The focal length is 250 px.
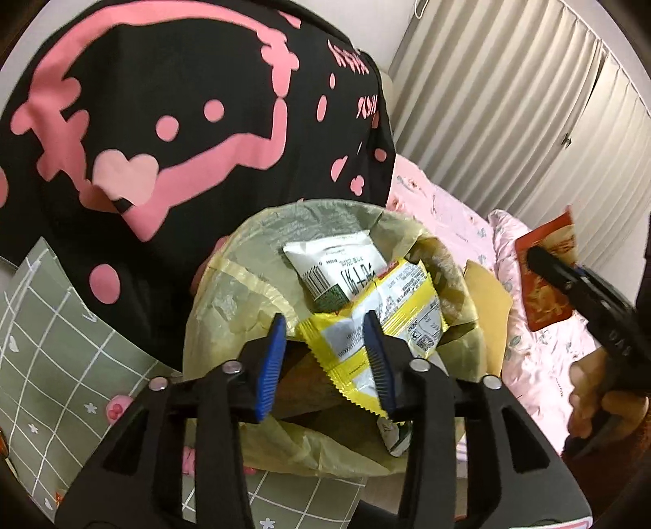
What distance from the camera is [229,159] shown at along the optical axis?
0.670 ft

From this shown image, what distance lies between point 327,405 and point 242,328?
8.9cm

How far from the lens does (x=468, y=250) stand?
1.062 m

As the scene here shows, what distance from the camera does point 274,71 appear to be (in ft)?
0.667

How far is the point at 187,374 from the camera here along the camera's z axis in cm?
11.8

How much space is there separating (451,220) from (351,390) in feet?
4.260

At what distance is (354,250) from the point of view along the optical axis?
0.187m

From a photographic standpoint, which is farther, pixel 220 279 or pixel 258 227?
pixel 258 227

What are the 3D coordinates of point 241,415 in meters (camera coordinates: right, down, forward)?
(-0.025, 0.047, 0.063)

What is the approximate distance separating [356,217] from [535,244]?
15.2 centimetres

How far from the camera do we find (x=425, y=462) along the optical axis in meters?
0.040

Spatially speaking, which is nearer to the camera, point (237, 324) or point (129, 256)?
point (237, 324)

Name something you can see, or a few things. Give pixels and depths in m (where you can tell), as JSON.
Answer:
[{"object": "green checked sheet", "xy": [61, 358]}, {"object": "bin bag", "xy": [228, 293], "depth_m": 0.134}]

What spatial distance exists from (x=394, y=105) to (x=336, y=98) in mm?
1511

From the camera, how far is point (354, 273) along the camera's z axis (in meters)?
0.174

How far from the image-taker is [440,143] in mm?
1557

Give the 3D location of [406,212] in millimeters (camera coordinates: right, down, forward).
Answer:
(313, -181, 887)

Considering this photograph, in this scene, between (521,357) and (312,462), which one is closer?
(312,462)
